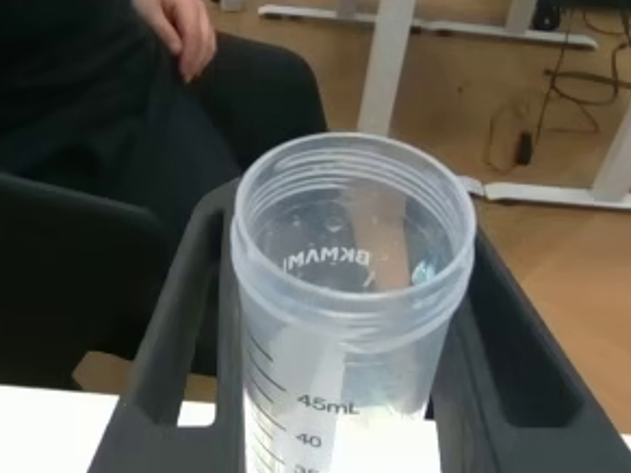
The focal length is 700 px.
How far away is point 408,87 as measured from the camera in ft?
6.948

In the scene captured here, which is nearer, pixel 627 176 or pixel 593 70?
pixel 627 176

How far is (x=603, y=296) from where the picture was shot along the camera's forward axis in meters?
1.502

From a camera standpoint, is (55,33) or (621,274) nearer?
(55,33)

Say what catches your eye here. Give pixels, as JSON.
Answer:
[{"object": "upright clear tube", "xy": [352, 317]}]

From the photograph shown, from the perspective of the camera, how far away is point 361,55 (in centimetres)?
225.1

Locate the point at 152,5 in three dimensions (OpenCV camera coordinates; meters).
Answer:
(-0.186, -0.264, 0.789)

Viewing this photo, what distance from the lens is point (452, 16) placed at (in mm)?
2568

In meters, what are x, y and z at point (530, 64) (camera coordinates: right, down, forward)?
(0.692, -0.559, 2.317)

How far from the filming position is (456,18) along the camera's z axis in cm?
255.5

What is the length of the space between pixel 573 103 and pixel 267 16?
1.036m

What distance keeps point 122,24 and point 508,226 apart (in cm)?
116.1

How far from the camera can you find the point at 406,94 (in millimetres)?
2080

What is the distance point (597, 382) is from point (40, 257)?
43.70 inches

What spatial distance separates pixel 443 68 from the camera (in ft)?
7.317

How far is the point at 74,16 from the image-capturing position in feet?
2.068

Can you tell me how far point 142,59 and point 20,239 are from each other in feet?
0.917

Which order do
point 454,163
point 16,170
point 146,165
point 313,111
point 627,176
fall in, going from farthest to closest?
point 454,163
point 627,176
point 313,111
point 146,165
point 16,170
